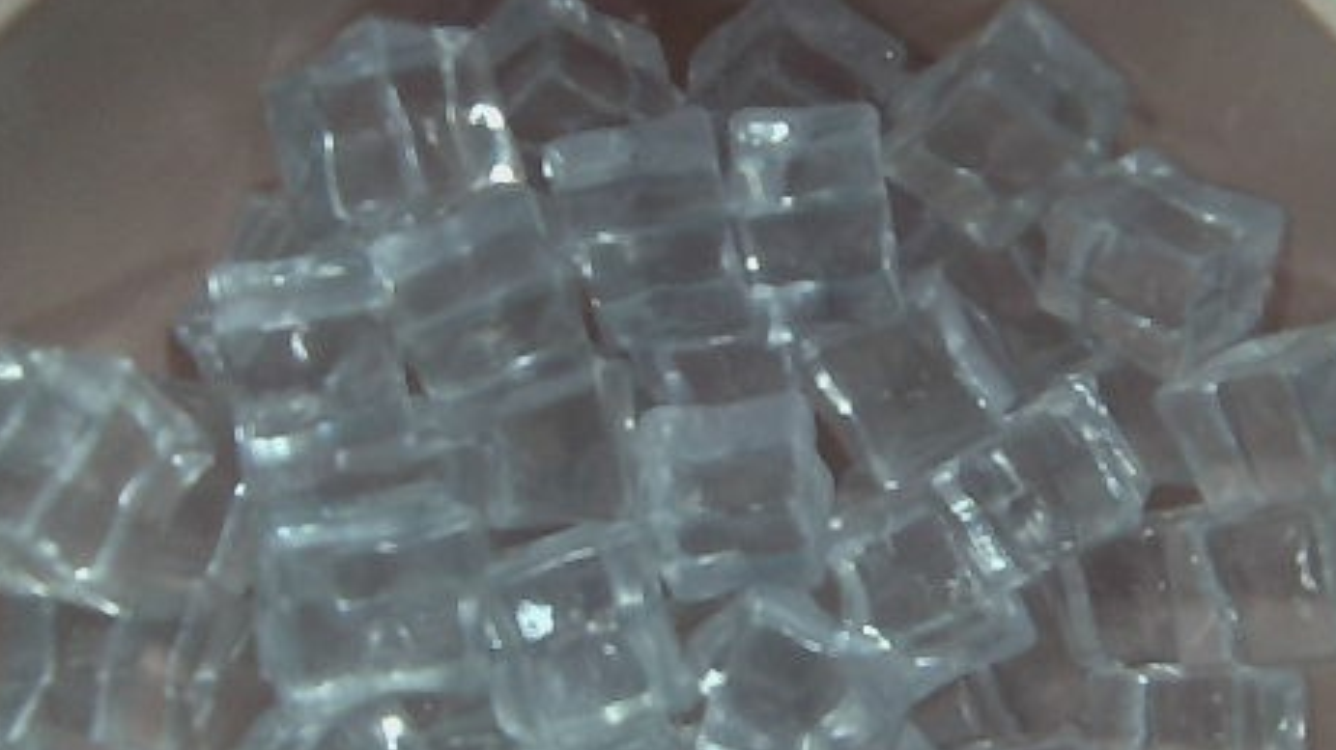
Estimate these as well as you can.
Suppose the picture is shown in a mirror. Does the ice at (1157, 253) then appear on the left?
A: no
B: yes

B

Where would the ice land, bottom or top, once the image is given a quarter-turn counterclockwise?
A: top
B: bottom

A

